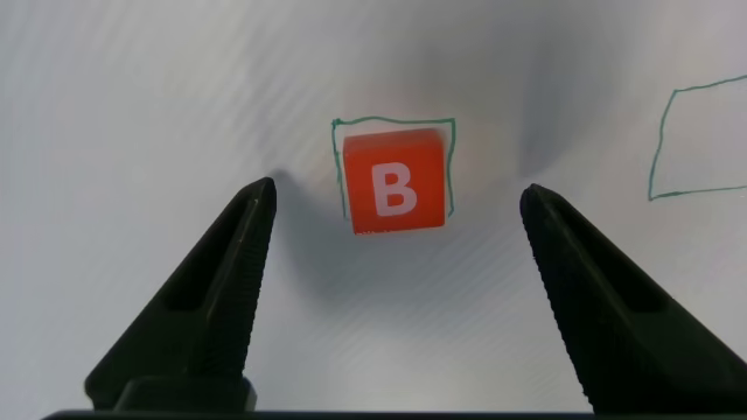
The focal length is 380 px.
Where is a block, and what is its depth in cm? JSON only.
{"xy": [392, 161], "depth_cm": 11.2}
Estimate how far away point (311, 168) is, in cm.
12.8
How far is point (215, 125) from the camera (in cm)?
12.1
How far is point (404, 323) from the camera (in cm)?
16.1
